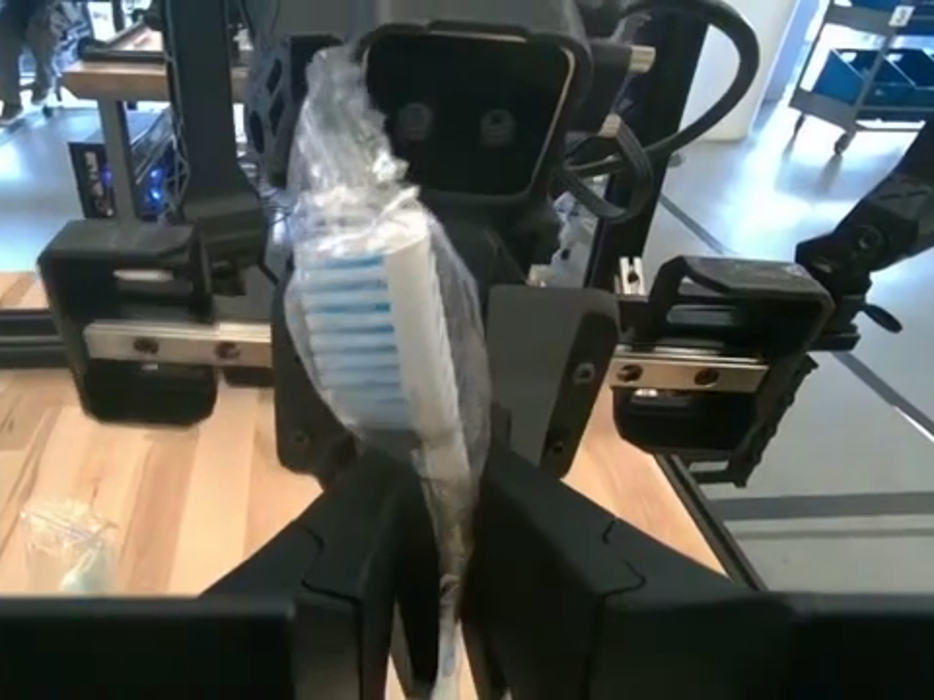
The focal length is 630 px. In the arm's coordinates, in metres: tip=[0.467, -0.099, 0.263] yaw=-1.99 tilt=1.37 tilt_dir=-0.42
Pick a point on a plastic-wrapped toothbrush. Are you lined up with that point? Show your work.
Plastic-wrapped toothbrush: pixel (380, 319)
Going straight down, the gripper lands: below the image
Offset right in the image ≈ -0.011 m
Offset up in the image ≈ -0.012 m (as if seen from straight overhead; perspective puts the point's pixel above the landing spot)
Image right, in the arm's axes = (cos(yaw), sin(yaw)) = (cos(-1.99), sin(-1.99)) = (-0.407, -0.913)
Image up, in the arm's axes = (-sin(yaw), cos(yaw)) = (0.913, -0.407)
Move = offset right × image right + offset up × image up = -0.011 × (-0.407, -0.913) + (-0.012) × (0.913, -0.407) = (-0.006, 0.015) m
Goal = tip + move = (0.467, -0.099) + (-0.006, 0.015) = (0.461, -0.084) m
Length of the move = √((-0.006)² + 0.015²) = 0.016 m
Lined up (within 0.02 m)? 0.016 < 0.02, so yes
